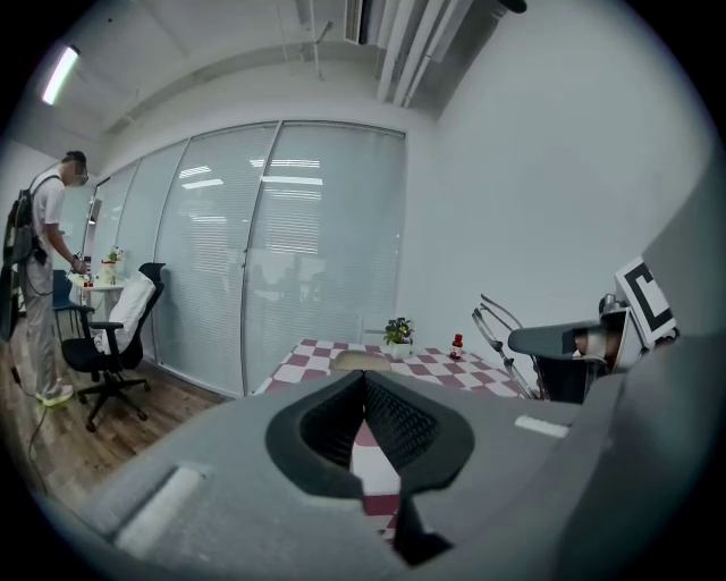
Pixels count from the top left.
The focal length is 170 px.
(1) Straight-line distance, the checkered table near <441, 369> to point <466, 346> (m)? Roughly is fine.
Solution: Roughly 0.33 m.
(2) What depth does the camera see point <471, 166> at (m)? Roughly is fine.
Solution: Roughly 0.80 m.
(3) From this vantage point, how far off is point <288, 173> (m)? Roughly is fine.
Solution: Roughly 1.09 m.
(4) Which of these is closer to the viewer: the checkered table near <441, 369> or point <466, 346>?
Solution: The checkered table near <441, 369>.
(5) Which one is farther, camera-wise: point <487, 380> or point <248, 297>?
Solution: Point <248, 297>.
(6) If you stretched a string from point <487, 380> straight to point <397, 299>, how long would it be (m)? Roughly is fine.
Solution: Roughly 0.77 m.
